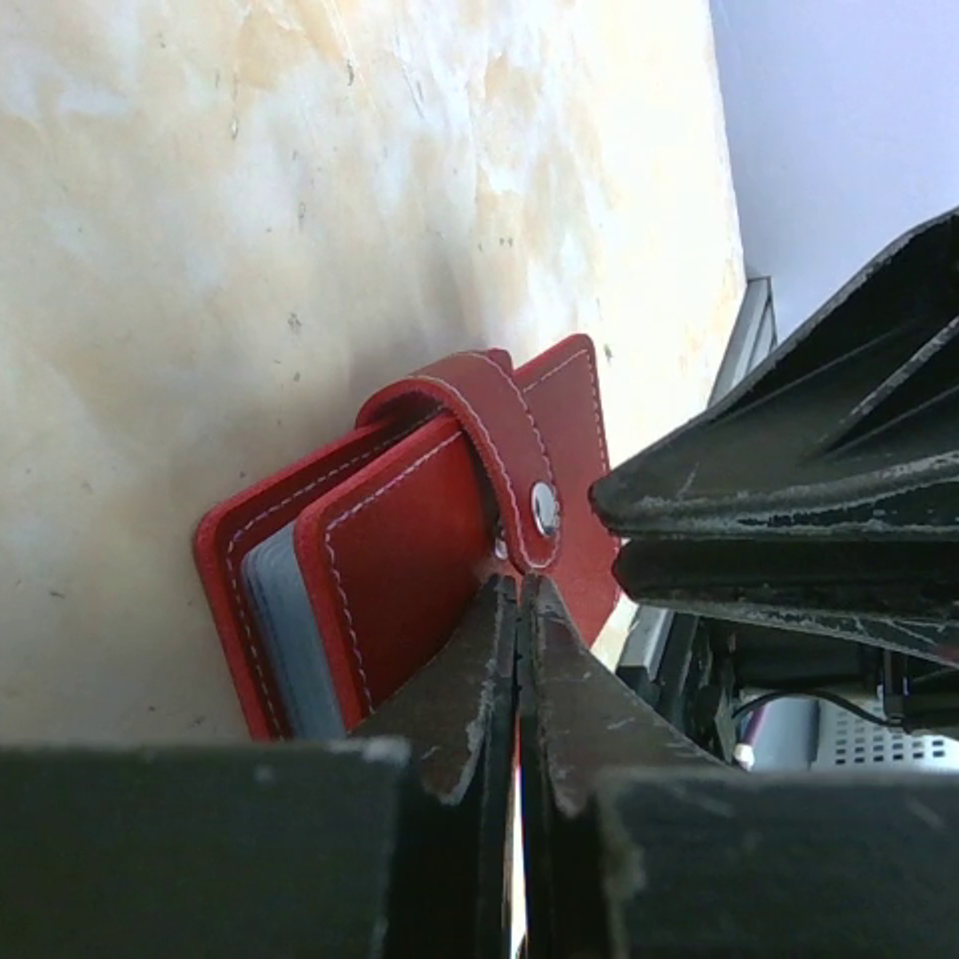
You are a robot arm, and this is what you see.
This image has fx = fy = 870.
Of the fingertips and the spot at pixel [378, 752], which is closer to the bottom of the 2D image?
the spot at pixel [378, 752]

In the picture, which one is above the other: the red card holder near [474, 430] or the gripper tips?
the red card holder near [474, 430]

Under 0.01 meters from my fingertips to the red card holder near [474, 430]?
no

